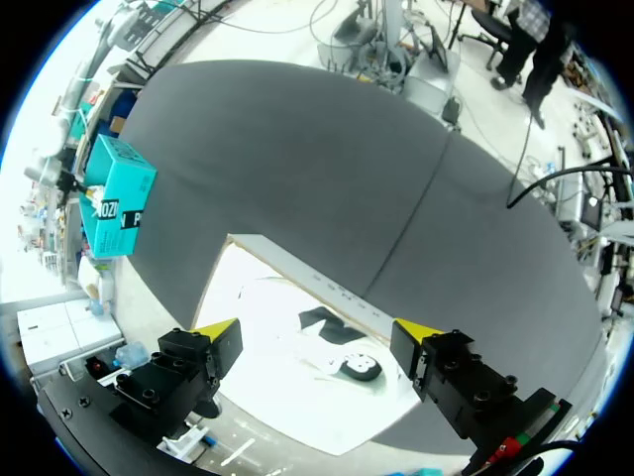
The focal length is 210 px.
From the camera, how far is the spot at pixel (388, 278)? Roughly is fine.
The depth is 33 centimetres.
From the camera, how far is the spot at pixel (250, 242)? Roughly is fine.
The depth is 30 centimetres.
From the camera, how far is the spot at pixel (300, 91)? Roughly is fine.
The depth is 35 centimetres.
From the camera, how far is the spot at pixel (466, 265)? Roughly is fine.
The depth is 30 centimetres.
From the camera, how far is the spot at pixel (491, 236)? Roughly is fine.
The depth is 29 centimetres.
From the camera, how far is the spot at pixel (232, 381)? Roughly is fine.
The depth is 29 centimetres.
